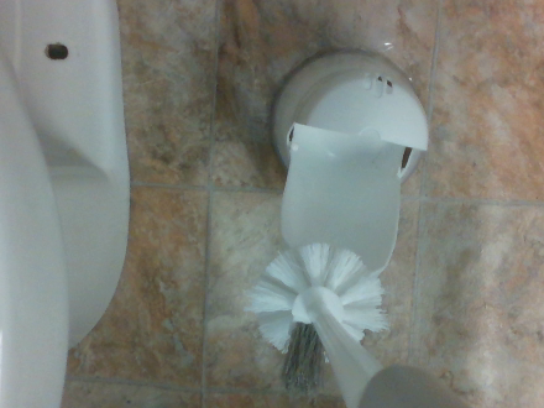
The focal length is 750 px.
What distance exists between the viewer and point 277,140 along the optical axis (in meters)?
0.659

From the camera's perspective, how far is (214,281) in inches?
27.61

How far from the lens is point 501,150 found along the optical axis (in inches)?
27.04

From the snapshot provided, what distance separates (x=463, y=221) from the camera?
0.694 m

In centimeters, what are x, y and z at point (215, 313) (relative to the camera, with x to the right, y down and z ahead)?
(-5.3, 10.4, 70.5)

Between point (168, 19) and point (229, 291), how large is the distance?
25.6 centimetres

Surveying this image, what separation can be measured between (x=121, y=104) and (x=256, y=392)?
11.76 inches

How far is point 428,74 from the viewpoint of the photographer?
680mm

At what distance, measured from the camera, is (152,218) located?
695mm

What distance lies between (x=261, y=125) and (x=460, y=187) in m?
0.188

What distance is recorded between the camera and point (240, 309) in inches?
27.72

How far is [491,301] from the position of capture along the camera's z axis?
70.2 centimetres

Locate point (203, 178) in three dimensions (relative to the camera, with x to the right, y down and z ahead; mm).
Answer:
(-63, -24, 691)

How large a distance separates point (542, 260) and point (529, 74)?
0.167 m

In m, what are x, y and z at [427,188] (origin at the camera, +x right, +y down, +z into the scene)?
(0.141, -0.014, 0.691)

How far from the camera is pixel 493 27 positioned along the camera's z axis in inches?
26.59

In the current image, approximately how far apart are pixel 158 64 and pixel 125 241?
0.165 m

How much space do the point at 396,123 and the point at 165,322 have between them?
1.025 ft
